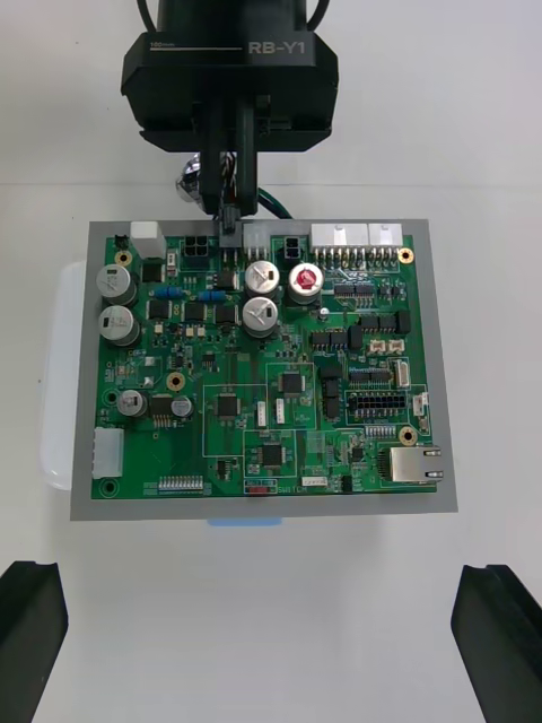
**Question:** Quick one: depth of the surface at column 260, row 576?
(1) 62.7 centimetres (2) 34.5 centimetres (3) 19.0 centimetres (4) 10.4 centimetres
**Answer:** 2

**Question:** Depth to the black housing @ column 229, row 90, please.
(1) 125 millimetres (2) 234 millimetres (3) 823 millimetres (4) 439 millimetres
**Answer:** 2

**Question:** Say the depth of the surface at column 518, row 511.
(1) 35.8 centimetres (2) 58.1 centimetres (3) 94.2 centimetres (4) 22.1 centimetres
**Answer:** 1

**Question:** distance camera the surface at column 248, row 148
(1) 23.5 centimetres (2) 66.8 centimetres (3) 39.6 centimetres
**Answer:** 1

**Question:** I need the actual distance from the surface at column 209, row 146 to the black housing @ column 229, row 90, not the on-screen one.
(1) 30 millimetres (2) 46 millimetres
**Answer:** 1

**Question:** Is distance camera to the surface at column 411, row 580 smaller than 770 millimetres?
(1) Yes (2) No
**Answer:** 1

